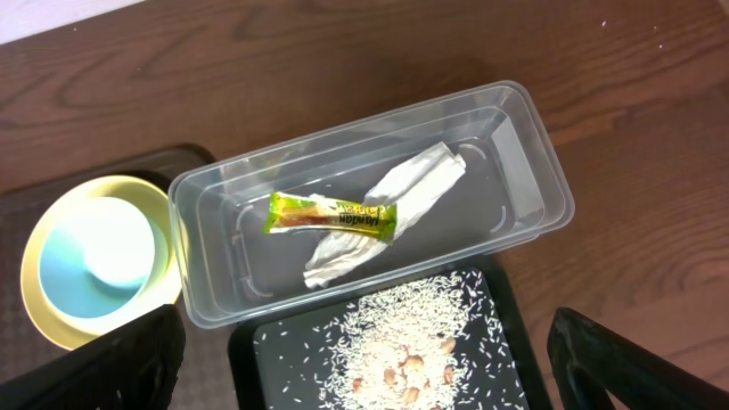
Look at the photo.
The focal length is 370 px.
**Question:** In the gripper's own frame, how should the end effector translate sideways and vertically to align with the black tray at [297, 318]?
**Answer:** Left 6.7 centimetres; down 19.4 centimetres

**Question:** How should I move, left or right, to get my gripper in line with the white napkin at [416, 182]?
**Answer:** Right

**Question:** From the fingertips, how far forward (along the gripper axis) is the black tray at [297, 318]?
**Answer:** 22.4 centimetres

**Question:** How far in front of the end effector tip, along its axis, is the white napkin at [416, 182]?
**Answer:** 28.2 centimetres

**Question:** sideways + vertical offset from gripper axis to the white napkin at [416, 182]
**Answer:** Right 5.4 centimetres; down 6.7 centimetres

